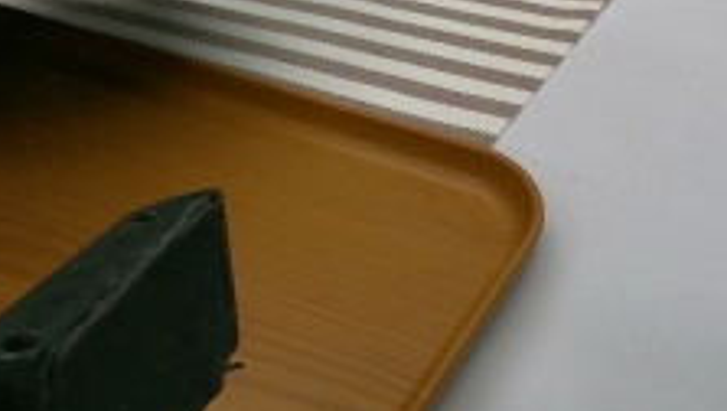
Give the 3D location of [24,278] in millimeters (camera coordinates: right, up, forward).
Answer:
(-94, -20, 220)

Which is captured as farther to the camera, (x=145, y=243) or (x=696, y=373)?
(x=696, y=373)

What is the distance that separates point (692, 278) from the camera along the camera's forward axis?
0.19m

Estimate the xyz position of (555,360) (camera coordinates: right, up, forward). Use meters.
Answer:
(0.049, -0.040, 0.178)

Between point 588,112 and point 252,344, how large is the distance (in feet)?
0.49

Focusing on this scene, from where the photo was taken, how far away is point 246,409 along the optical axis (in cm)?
17.6

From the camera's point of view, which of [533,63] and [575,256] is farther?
[533,63]

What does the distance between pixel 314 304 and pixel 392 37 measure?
0.16 metres

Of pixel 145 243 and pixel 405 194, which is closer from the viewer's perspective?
pixel 145 243

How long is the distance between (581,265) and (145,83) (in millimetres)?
194

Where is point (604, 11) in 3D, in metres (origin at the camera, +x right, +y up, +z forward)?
(0.117, 0.094, 0.325)

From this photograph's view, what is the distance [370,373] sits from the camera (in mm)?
180

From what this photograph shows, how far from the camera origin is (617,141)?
24.5cm

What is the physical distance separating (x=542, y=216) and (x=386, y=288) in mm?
49

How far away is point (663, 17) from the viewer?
0.31 metres

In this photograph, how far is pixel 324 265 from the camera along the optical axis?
0.21 m

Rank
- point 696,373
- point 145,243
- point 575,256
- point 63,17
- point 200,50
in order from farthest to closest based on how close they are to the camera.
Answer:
1. point 63,17
2. point 200,50
3. point 575,256
4. point 696,373
5. point 145,243

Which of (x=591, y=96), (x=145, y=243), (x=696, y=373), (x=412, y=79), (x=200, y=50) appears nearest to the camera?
(x=145, y=243)

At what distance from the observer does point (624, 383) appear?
170 mm

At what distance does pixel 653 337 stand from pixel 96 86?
0.24 meters

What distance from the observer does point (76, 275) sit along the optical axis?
7.9 cm

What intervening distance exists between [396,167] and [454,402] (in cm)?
9.3

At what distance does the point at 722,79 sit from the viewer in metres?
0.27
